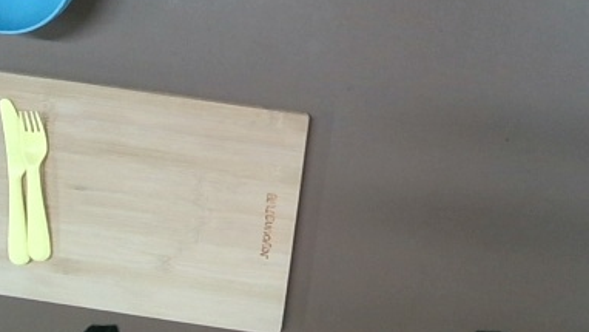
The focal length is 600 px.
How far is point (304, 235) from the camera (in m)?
0.625
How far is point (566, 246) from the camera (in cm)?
62.2
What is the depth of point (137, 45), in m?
0.592
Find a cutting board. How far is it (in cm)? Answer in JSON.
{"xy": [173, 192], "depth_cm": 60.7}
